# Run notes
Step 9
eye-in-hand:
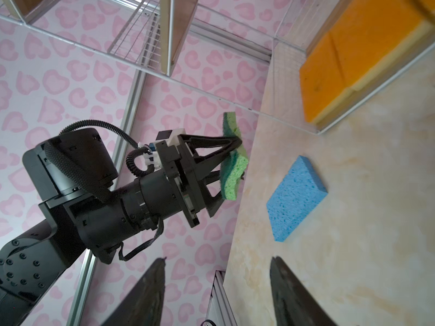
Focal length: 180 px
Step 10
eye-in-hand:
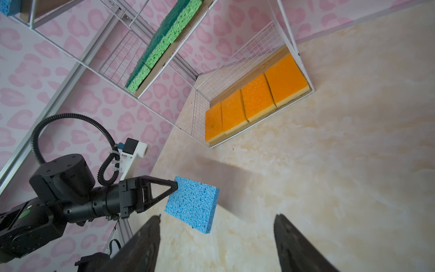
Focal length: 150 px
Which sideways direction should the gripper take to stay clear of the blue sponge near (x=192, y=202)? Right.
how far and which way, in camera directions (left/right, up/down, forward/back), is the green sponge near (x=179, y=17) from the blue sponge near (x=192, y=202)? 0.2 in to the left, 11.0 in up, 3.4 in back.
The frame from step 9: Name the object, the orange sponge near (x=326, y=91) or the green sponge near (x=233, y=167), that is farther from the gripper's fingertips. The orange sponge.
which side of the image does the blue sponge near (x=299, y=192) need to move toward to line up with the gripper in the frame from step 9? Left.
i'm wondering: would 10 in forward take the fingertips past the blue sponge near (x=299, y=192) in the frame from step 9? Yes.
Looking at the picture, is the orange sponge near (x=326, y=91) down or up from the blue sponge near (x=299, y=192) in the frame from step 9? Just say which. Up.
